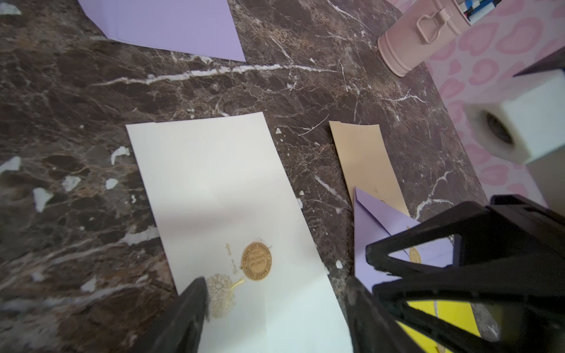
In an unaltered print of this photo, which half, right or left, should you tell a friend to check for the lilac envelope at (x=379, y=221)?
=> Right.
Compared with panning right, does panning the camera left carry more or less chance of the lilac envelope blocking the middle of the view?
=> Less.
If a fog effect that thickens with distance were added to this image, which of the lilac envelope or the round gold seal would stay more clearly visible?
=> The round gold seal.
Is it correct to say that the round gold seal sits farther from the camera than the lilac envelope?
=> No.
